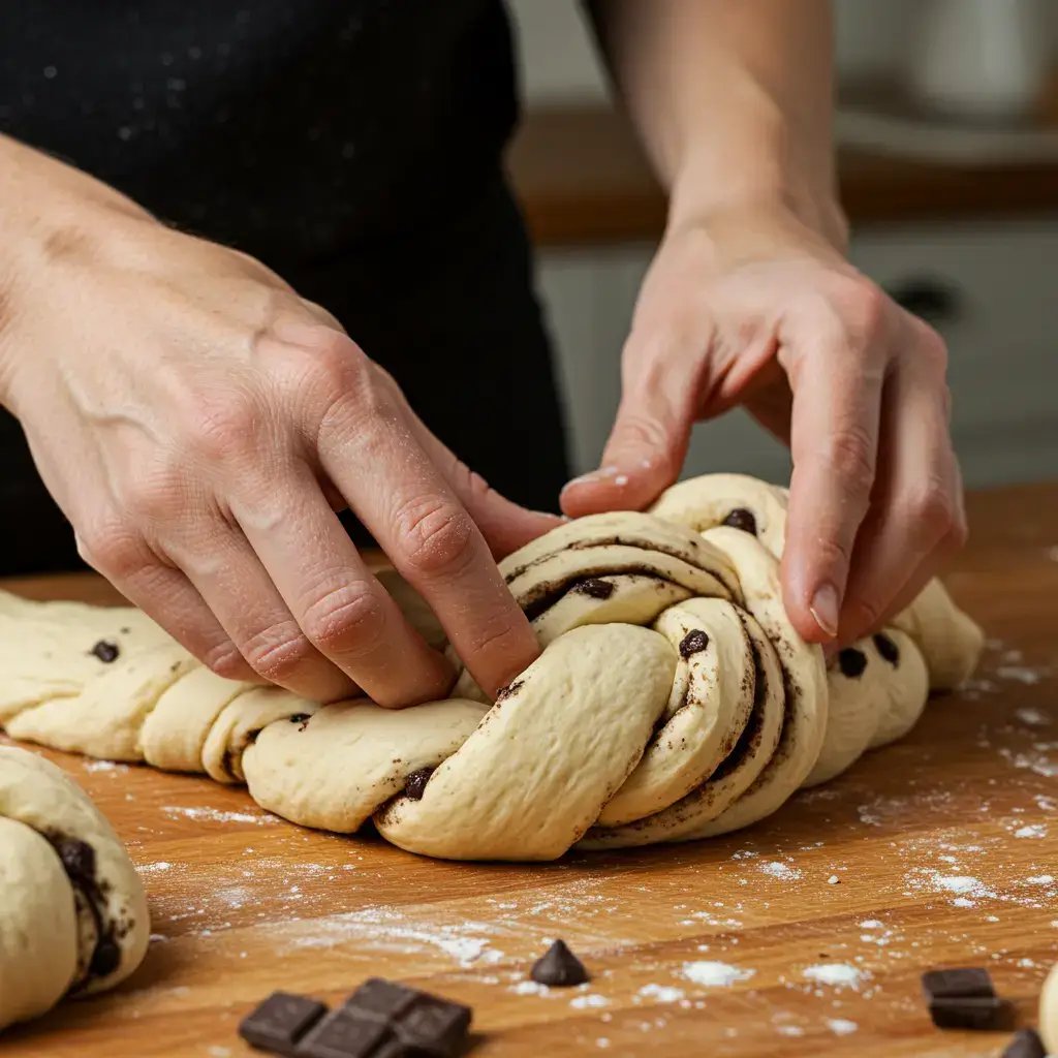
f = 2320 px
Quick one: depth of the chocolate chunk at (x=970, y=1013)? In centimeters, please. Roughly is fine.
approximately 58cm
